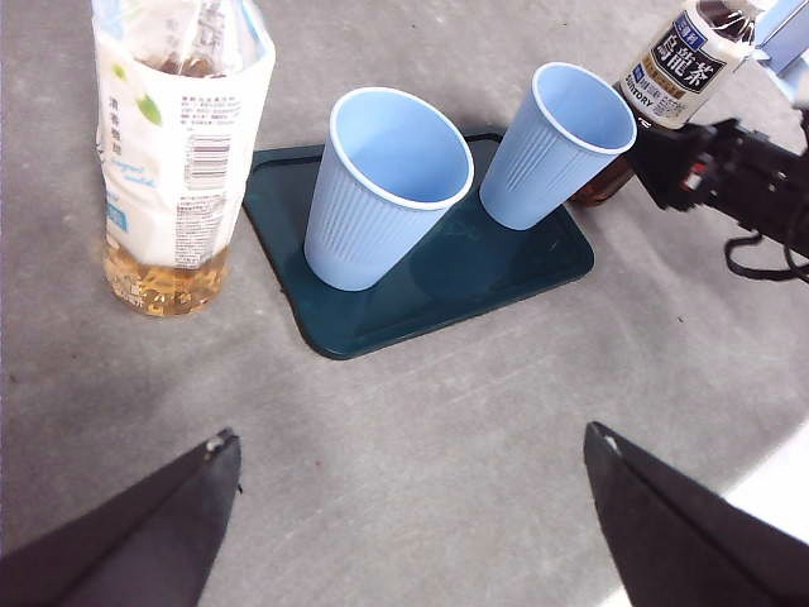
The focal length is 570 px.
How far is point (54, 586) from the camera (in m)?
0.070
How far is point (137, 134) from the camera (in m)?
0.216
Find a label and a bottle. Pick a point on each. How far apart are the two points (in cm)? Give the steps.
Label: pixel (175, 133), depth ~ 21.2 cm
Bottle: pixel (183, 63), depth ~ 19.7 cm
Difference across the image ~ 2.1 cm
Depth difference = 21.2 - 19.7 = 1.5 cm
Straight-line distance = sqrt(difference across the image**2 + depth difference**2) = sqrt(2.1**2 + 1.5**2) = 2.6 cm
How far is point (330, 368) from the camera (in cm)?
35.3
